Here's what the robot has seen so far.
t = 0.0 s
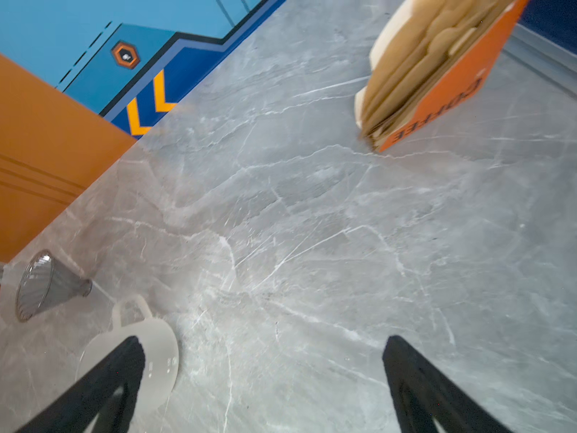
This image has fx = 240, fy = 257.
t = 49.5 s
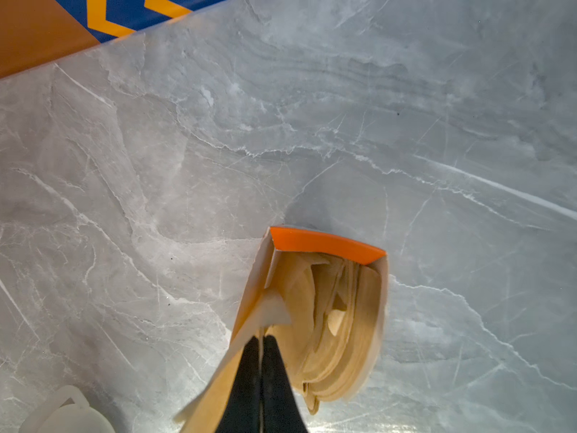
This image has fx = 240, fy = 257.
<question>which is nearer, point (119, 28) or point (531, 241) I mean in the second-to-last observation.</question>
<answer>point (531, 241)</answer>
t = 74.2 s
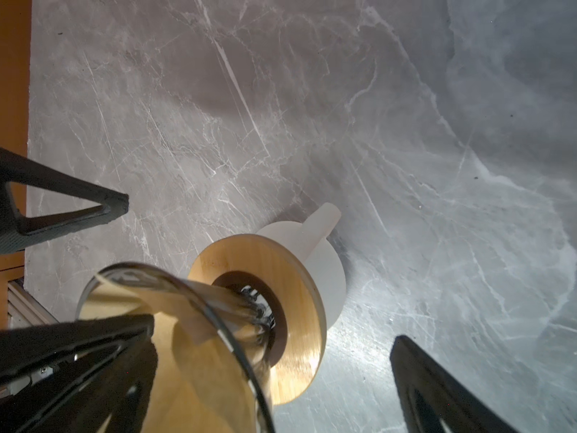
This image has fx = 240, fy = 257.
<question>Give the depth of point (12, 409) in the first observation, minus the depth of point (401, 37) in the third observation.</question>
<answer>25.0 cm</answer>
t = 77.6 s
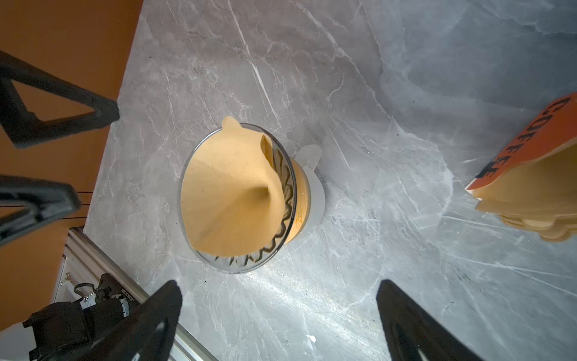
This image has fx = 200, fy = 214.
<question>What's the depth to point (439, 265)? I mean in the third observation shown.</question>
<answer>19.6 cm</answer>
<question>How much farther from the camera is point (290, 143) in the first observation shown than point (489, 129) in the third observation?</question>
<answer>16.8 cm</answer>
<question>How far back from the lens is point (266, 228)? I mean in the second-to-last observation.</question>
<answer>23.4 cm</answer>
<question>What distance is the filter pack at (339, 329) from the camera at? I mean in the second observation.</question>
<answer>13.3 cm</answer>
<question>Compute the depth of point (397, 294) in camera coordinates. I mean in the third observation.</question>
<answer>21.0 cm</answer>
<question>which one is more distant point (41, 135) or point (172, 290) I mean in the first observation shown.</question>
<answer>point (41, 135)</answer>
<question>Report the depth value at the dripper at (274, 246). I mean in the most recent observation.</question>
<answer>14.3 cm</answer>
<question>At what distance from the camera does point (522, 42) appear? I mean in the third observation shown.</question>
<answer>16.4 cm</answer>
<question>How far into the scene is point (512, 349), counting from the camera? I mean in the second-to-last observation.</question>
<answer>18.5 cm</answer>
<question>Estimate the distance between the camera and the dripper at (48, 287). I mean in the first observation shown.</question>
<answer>35.7 cm</answer>
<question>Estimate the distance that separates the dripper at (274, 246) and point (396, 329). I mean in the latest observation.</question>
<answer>8.0 cm</answer>
